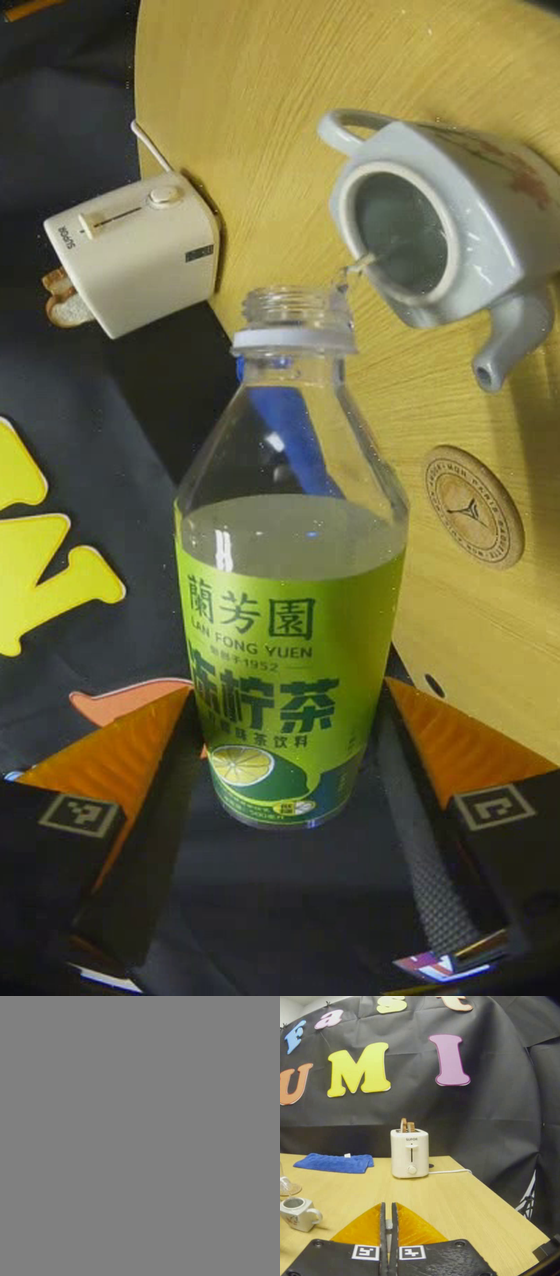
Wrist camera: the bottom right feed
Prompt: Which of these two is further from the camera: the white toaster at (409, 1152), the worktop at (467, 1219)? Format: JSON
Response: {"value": "white toaster"}

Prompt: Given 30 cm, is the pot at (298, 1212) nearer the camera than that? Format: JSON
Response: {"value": true}

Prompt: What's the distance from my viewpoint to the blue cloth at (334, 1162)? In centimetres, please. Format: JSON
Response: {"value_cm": 58.5}

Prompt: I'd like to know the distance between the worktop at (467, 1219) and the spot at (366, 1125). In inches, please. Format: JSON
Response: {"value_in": 24.6}

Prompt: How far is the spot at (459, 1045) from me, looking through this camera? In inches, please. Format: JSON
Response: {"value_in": 23.7}

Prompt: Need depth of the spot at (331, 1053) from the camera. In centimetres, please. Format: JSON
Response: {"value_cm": 67.3}

